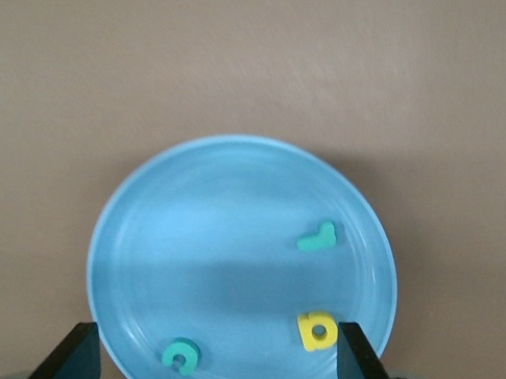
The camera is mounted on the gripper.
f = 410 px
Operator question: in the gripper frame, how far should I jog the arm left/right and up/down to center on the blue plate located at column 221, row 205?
5 mm left, then 35 mm up
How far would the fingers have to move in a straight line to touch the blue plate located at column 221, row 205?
About 113 mm
